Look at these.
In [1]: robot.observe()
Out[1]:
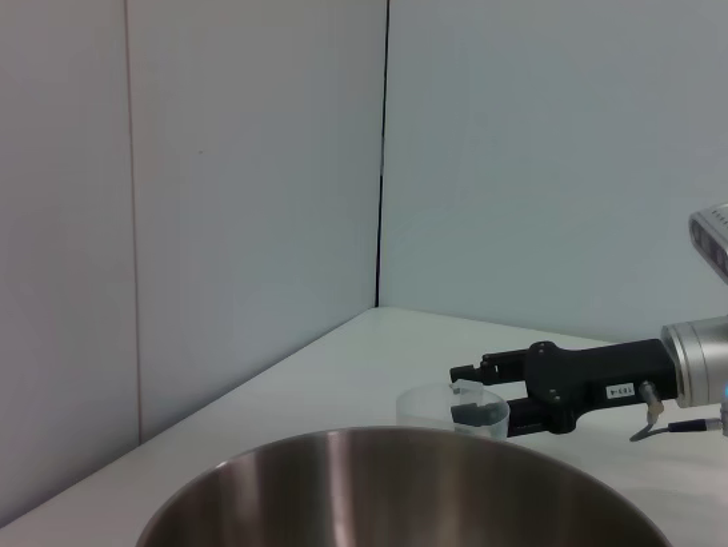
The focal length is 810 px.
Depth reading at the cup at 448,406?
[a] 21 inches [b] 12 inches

a

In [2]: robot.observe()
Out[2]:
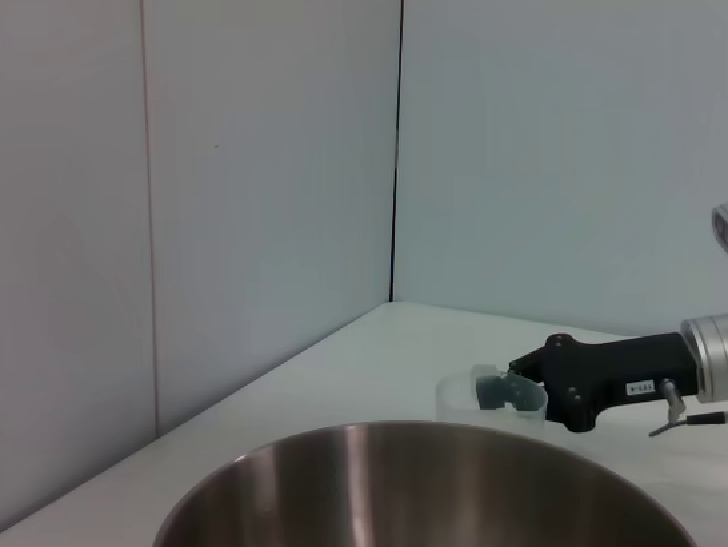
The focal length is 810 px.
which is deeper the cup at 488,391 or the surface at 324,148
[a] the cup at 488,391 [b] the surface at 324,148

b

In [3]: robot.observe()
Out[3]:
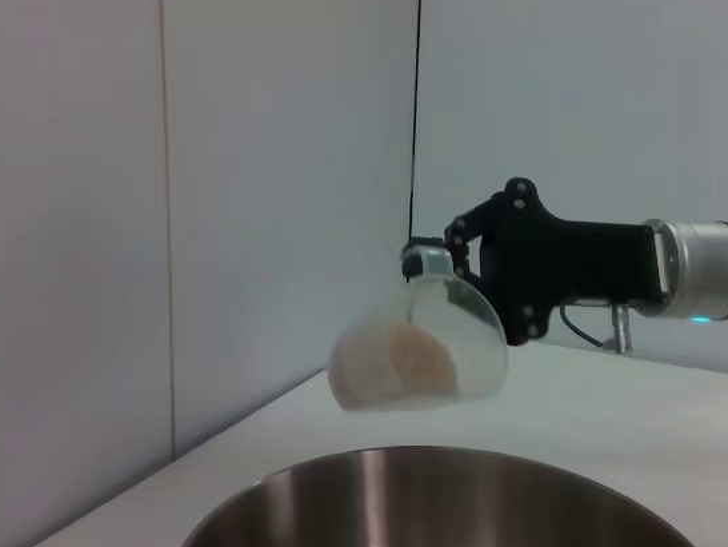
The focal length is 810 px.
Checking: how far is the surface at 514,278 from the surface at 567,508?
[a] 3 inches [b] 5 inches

b

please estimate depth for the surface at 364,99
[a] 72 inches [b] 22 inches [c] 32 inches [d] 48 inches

c

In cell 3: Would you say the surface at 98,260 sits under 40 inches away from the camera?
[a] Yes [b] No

a

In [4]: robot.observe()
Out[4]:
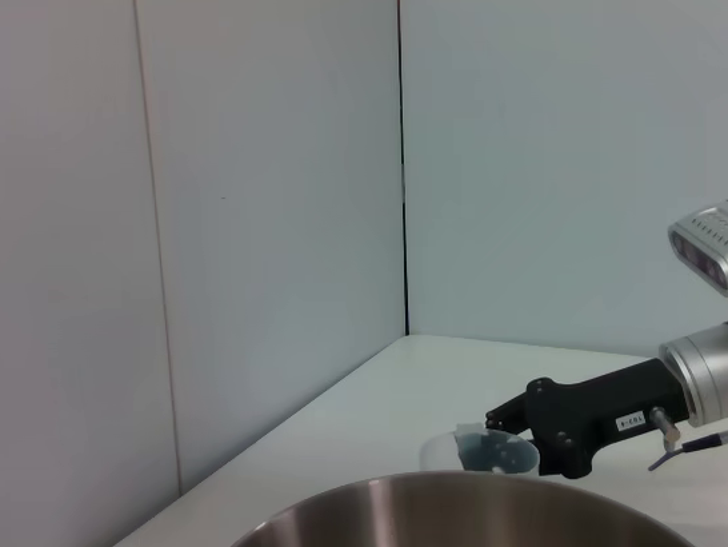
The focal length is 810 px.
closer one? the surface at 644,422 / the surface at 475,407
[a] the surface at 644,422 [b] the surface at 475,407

a

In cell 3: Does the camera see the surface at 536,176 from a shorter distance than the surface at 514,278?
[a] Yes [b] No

b

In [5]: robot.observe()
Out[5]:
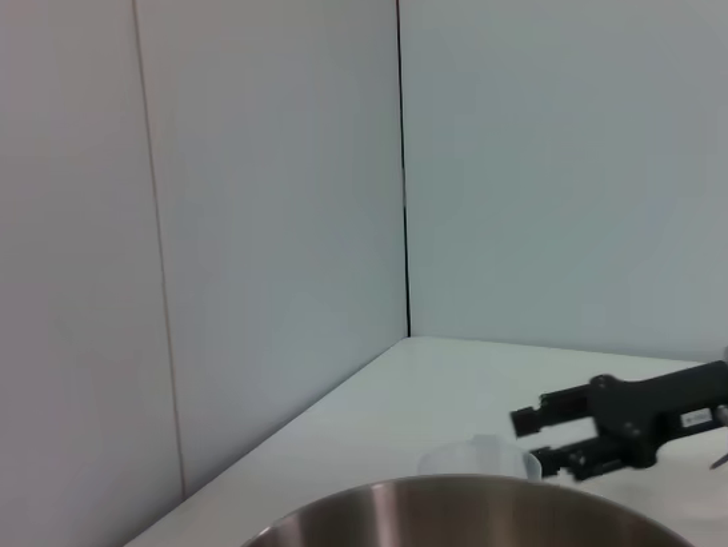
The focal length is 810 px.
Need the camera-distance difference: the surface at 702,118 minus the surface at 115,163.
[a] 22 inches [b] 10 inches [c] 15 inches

b

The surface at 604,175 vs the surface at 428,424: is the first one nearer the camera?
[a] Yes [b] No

b

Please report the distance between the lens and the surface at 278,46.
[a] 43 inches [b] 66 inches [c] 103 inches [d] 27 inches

d

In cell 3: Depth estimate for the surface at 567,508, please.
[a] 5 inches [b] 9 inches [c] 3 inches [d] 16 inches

d

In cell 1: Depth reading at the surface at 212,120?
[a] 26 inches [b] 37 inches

a

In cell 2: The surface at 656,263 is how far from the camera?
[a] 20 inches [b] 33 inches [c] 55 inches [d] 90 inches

b

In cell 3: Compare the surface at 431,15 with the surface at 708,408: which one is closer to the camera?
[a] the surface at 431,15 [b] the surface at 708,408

b

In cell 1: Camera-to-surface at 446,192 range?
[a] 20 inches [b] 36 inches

b

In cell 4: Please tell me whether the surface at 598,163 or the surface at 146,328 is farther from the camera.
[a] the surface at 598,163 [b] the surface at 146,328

a

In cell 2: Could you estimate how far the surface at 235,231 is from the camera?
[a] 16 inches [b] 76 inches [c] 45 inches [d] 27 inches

d

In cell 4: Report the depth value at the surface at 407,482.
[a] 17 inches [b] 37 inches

a

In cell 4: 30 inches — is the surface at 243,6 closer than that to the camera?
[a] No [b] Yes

b

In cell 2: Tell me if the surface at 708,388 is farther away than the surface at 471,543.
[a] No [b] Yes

b

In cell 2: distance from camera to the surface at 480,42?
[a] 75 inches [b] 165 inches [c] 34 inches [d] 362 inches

c

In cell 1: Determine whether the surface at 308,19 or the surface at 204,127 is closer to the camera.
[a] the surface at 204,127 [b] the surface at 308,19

a

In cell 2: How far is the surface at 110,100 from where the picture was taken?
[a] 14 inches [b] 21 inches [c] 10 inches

b

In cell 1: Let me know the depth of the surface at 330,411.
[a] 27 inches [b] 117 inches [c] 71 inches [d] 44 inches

a

